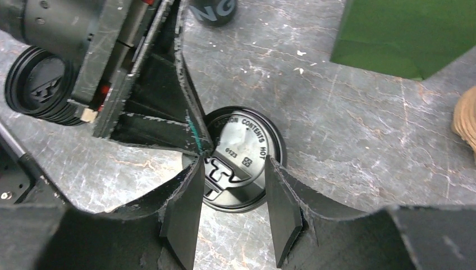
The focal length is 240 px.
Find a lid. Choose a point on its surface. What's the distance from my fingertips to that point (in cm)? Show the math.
Where the fingertips would meet: pixel (234, 163), depth ≈ 15.0 cm
Lid: pixel (247, 138), depth ≈ 19.8 cm
Ahead = object depth - fingertip depth = 19.8 - 15.0 = 4.8 cm
Right of the fingertips ≈ 1.0 cm
Down from the fingertips ≈ -1.5 cm
Total distance = sqrt(ahead^2 + right^2 + down^2) = sqrt(4.8^2 + 1.0^2 + (-1.5)^2) = 5.1 cm
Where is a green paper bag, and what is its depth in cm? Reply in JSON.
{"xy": [403, 36], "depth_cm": 22.3}
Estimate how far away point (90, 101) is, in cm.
14.3
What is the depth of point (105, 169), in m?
0.328
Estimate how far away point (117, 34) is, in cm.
12.6
